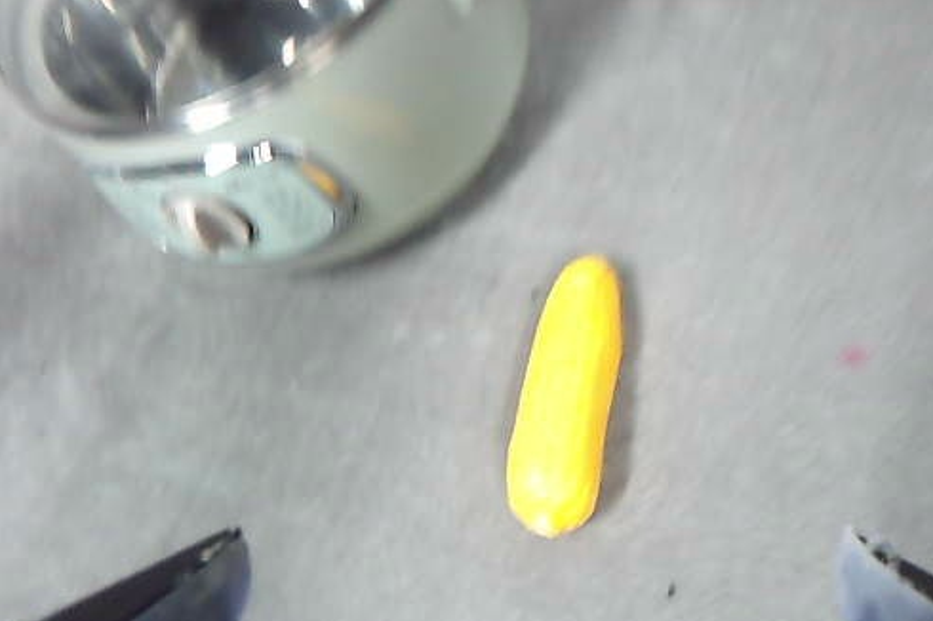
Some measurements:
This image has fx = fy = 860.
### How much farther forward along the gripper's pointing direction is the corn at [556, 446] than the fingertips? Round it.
0.23 meters

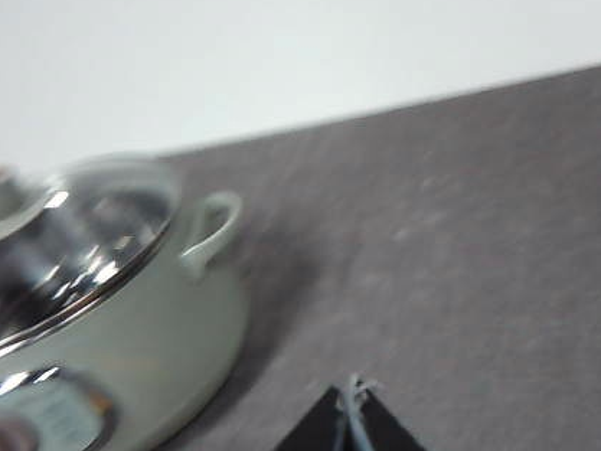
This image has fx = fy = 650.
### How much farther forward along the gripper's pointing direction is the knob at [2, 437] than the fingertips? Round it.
0.21 meters

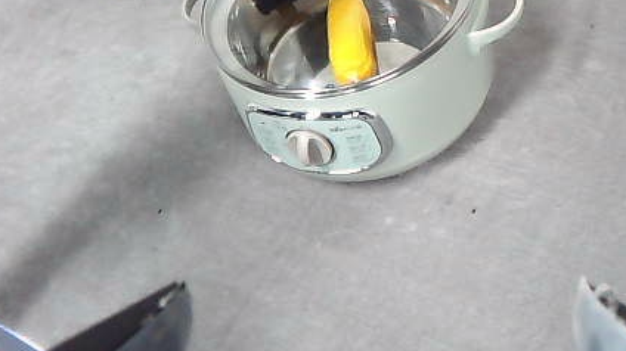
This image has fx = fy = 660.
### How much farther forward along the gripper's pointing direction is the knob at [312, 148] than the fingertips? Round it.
0.39 meters

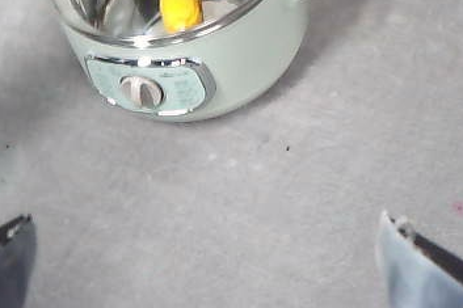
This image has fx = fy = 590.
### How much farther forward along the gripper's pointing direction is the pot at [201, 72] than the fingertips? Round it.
0.38 meters

